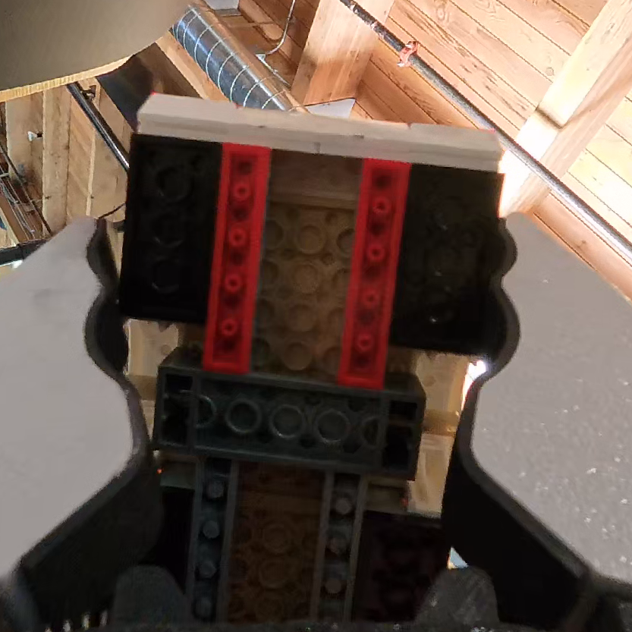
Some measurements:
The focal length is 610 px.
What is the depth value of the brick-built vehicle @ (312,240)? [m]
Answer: 0.12 meters.
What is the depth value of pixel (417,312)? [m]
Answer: 0.12 meters.
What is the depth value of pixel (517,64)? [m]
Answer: 2.62 meters.
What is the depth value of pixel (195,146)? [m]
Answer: 0.11 meters.
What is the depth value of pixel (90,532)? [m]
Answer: 0.07 meters.
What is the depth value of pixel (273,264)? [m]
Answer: 0.12 meters.
